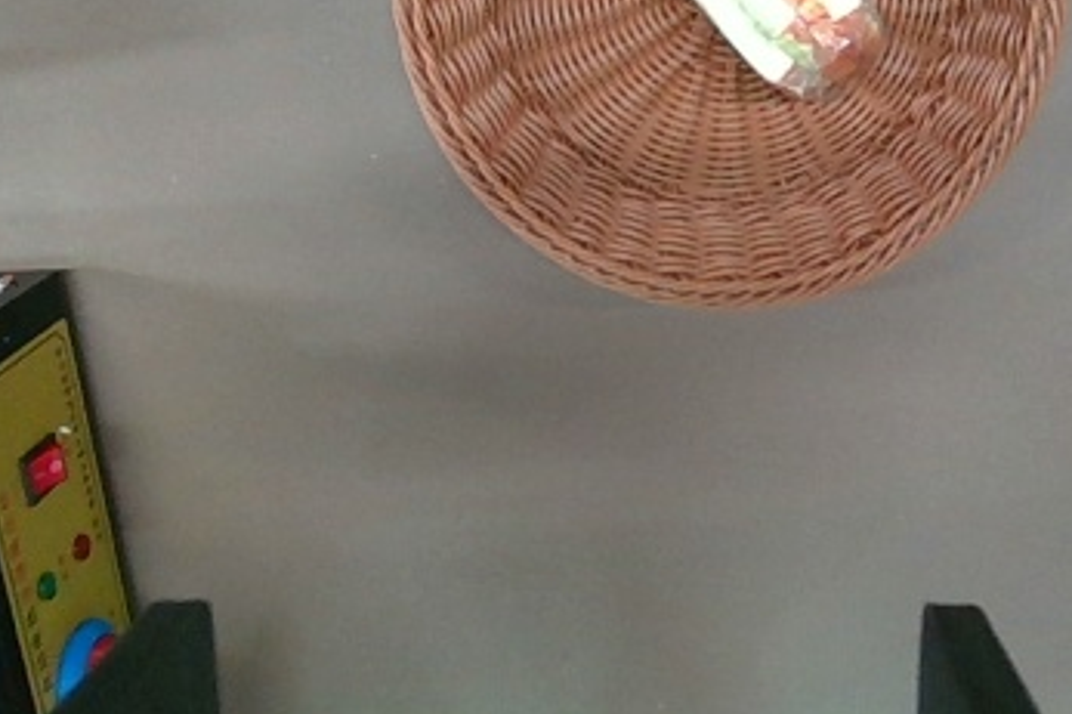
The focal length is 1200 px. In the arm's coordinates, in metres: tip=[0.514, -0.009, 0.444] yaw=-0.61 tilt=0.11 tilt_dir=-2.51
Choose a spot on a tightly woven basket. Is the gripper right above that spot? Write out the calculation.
Tightly woven basket: at (566, 69)
Where the gripper would land: (665, 111)
Gap right in the image ≈ -0.047 m
Gap up in the image ≈ 0.020 m
Image right, in the arm's axes = (cos(yaw), sin(yaw)) = (cos(-0.61), sin(-0.61)) = (0.820, -0.573)
Image up, in the arm's axes = (-sin(yaw), cos(yaw)) = (0.573, 0.820)
Move = gap right * image right + gap up * image up = -0.047 * (0.820, -0.573) + 0.020 * (0.573, 0.820) = (-0.027, 0.043) m
Goal = tip + move = (0.514, -0.009) + (-0.027, 0.043) = (0.487, 0.034) m
Distance to move = sqrt((-0.027)^2 + 0.043^2) = 0.051 m
Lined up (within 0.02 m)? 0.051 >= 0.02, so no
